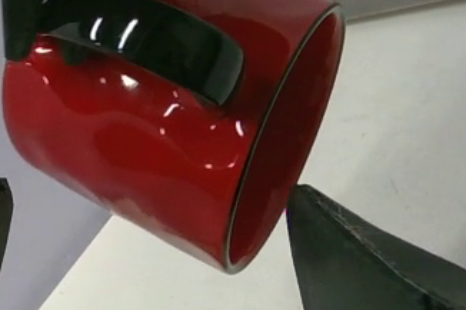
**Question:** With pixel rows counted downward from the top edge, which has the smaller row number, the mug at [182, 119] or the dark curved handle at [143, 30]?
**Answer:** the dark curved handle

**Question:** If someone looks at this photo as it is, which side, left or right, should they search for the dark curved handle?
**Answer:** left

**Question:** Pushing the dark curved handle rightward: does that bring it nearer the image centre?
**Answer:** yes

